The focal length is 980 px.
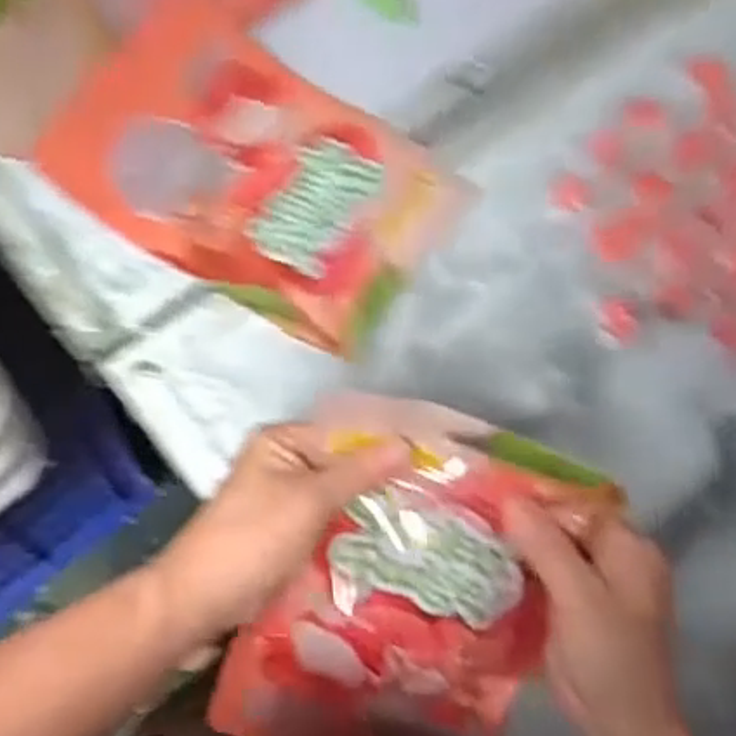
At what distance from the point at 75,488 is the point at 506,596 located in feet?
2.219

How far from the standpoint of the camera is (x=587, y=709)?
0.454m

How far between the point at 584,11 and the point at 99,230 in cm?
37.3

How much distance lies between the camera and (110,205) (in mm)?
634

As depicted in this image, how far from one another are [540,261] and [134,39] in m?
0.305

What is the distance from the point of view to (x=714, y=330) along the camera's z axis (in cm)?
63.4

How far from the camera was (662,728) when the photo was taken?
435 mm

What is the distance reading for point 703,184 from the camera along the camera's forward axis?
26.14 inches

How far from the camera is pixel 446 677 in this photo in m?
0.498

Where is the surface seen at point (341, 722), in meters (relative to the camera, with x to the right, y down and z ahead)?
(-0.015, 0.197, 0.525)

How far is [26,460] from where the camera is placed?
0.746 metres

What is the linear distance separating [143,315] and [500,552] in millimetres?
286

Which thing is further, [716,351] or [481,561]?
[716,351]

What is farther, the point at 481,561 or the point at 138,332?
the point at 138,332

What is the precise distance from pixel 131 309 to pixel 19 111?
17.8cm

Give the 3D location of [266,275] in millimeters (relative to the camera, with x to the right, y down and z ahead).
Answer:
(-66, -57, 632)

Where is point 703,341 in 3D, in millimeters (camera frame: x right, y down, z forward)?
(213, -15, 636)

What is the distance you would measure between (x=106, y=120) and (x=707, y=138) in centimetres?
40.1

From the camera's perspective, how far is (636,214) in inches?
26.87

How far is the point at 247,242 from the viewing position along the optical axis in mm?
638
